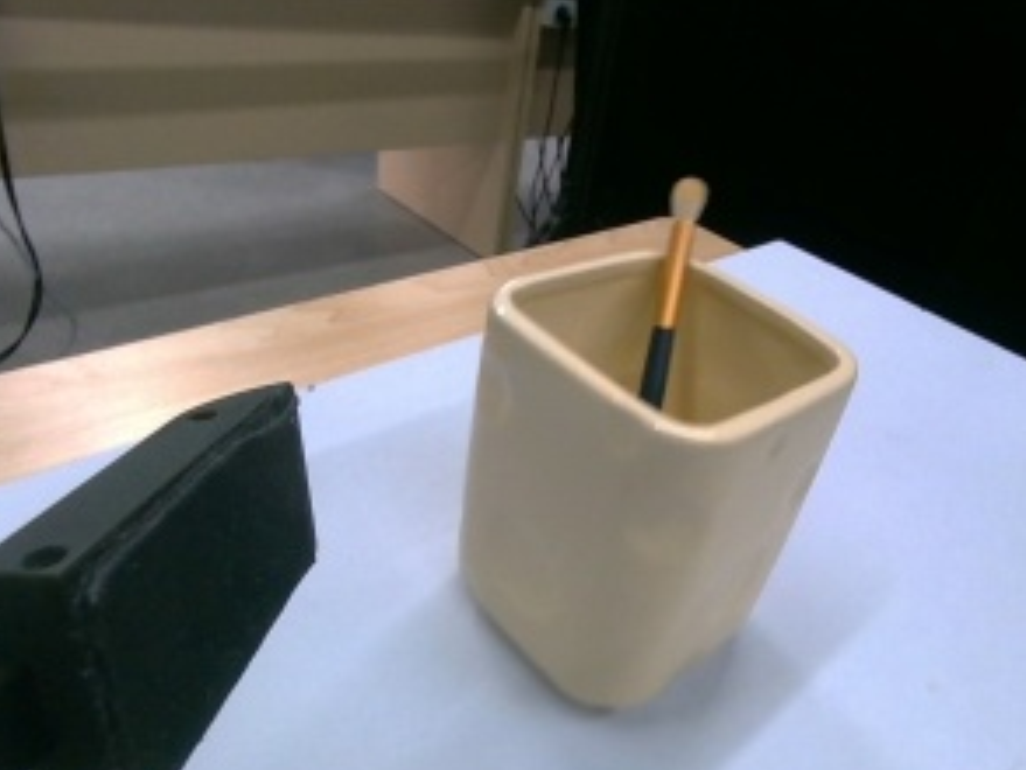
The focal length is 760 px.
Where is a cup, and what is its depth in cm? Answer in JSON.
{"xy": [653, 470], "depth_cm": 17.3}
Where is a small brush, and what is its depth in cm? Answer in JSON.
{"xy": [670, 288], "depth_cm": 23.6}
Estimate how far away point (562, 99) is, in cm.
195.0
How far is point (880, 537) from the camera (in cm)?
32.8
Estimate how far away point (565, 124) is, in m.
1.995
